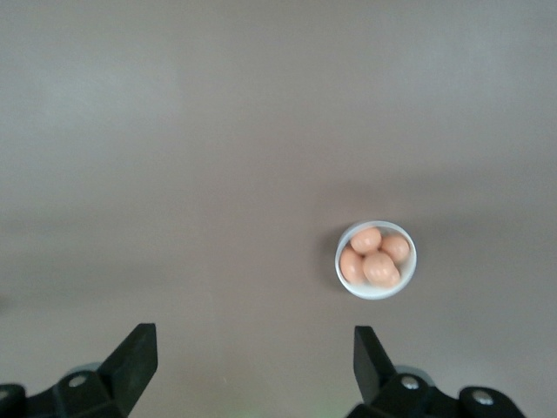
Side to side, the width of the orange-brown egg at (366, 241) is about 45mm.
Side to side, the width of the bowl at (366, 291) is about 119mm.
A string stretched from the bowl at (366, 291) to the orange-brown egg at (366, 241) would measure 80mm.
